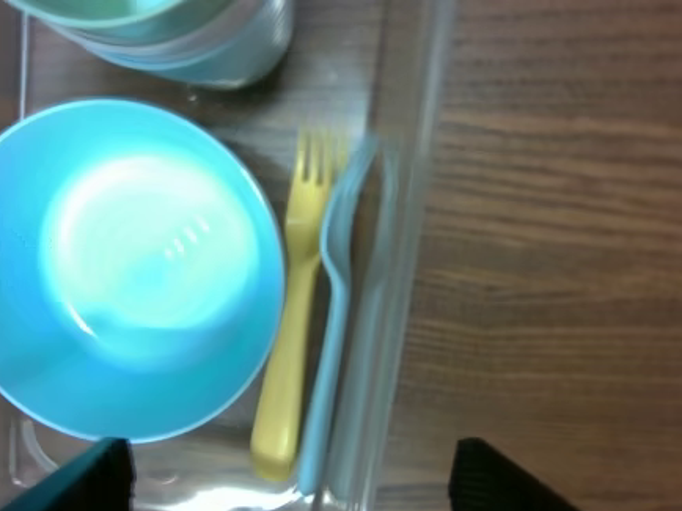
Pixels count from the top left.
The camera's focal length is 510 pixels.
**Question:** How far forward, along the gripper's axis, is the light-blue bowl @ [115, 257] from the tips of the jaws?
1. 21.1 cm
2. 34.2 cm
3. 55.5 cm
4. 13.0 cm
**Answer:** 4

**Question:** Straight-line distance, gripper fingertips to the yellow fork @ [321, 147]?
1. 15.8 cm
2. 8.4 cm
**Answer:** 1

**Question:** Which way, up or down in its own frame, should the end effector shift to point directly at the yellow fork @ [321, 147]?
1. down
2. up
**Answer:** 2

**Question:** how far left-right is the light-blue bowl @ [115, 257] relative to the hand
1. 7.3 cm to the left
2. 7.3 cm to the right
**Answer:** 1

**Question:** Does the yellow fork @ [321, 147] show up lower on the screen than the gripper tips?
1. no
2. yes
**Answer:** 1

